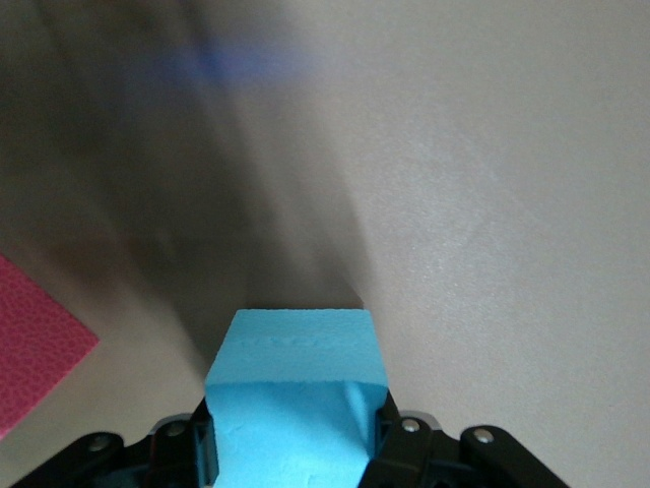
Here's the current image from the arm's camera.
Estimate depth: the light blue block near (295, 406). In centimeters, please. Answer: ~12.0 centimeters
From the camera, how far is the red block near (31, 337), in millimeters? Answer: ~157 millimeters
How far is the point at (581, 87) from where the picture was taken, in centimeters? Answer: ~15.6 centimeters
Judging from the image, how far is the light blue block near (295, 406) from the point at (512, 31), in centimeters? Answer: ~15.7 centimeters
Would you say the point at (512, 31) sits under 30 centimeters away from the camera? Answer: Yes
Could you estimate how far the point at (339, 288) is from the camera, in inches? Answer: ~7.0 inches
